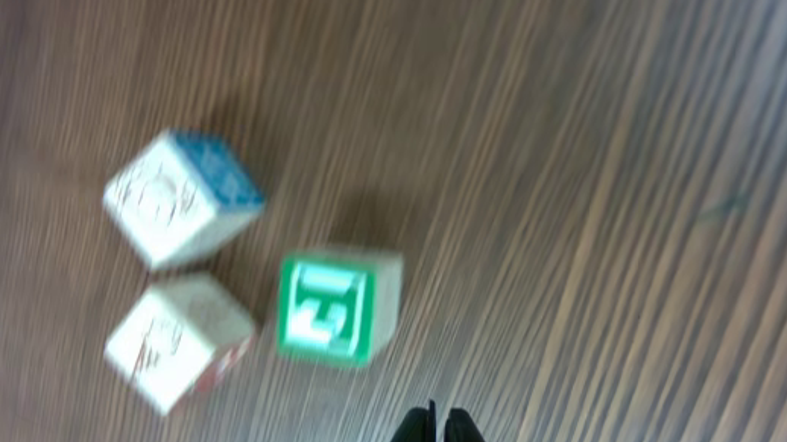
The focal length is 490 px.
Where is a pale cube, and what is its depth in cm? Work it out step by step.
Location: (181, 199)
Edges: (128, 237), (235, 157)
Apparent size = √((235 − 128)² + (237 − 157)²) = 134 px
Real size ≈ 4.3 cm
Distance = focal length × real size / apparent size = 490 × 4.3 / 134 = 15.7 cm
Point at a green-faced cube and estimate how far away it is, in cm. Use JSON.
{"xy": [341, 283], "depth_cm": 14.3}
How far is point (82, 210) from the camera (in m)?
0.191
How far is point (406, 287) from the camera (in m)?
0.171
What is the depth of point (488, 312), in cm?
16.7
